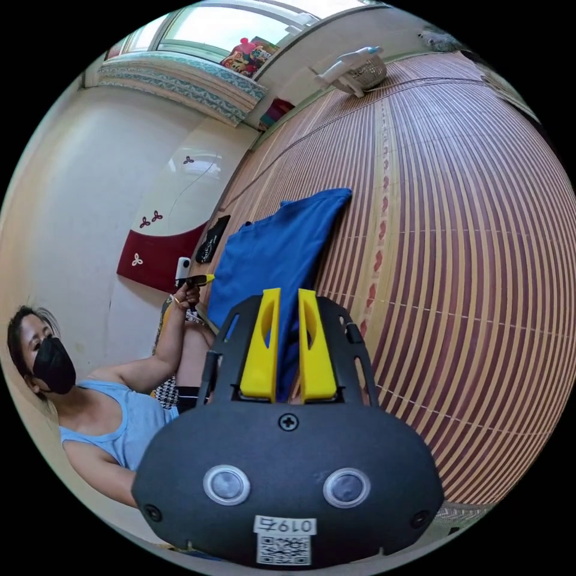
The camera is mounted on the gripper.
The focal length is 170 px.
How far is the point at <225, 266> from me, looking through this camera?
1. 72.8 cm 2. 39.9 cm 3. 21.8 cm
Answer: 1
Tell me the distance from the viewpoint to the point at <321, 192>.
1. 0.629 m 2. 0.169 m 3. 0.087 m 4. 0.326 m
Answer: 4
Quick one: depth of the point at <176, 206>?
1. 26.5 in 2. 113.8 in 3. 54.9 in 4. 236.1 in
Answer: 3
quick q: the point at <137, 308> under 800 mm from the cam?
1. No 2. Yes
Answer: 1
